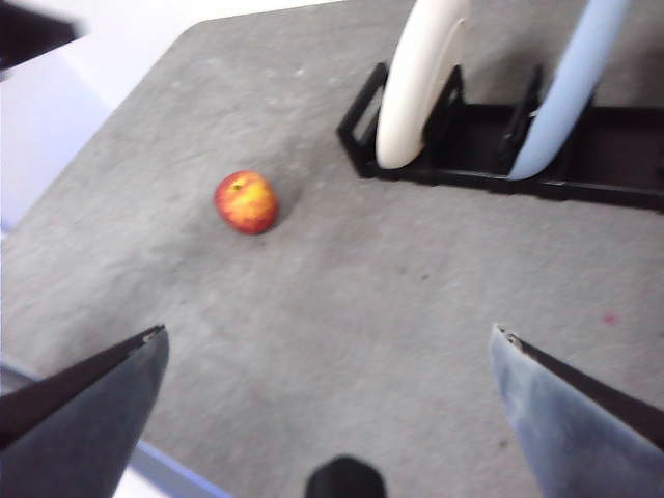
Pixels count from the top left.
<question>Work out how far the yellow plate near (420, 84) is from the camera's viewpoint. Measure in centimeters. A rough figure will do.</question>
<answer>41 cm from the camera.</answer>
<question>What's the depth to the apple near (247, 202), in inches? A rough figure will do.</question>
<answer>It's 21 in away.</answer>
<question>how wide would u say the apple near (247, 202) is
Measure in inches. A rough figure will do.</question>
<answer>Something like 3 in.</answer>
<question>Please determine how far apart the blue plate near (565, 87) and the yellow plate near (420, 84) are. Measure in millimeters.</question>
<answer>Approximately 123 mm.</answer>
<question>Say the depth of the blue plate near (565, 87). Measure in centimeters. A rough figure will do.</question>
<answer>It's 33 cm away.</answer>
